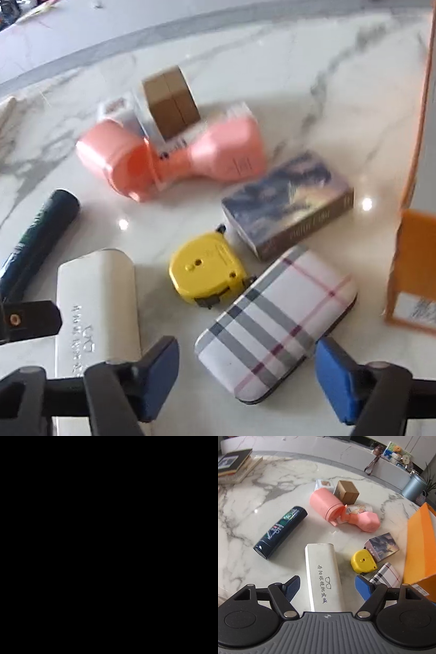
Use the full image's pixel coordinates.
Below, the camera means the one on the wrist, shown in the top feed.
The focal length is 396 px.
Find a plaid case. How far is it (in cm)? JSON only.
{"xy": [277, 324], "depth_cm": 24.0}
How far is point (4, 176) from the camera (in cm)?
46.0
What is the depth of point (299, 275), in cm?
25.5
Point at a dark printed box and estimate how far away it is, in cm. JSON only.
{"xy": [287, 203], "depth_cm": 28.8}
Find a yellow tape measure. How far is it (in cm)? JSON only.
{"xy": [208, 274], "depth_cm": 27.3}
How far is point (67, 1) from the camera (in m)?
1.466
